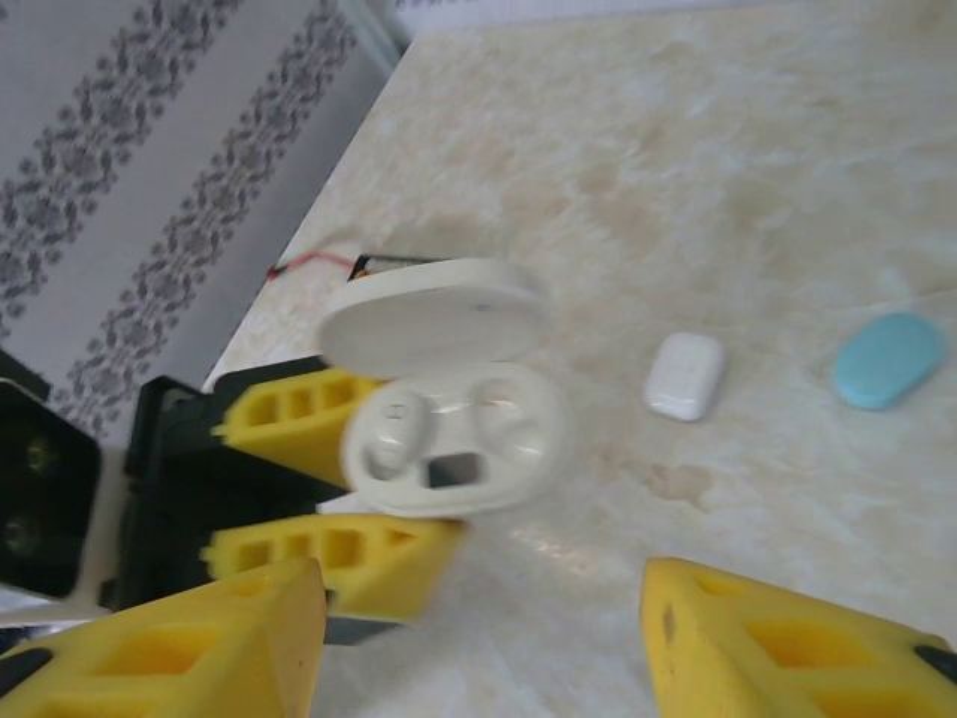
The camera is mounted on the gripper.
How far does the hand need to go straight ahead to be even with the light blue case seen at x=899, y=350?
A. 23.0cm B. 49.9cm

A

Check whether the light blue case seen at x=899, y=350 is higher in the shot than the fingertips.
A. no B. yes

B

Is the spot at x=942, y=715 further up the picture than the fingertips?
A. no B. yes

A

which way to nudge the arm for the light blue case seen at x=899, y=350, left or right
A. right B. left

A

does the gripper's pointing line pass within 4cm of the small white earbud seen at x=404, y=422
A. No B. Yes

B

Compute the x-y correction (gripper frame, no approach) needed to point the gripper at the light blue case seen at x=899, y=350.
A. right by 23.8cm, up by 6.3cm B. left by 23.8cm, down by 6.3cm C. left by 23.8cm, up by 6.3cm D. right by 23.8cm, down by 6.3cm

D

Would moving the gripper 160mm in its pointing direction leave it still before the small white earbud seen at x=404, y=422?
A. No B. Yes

A

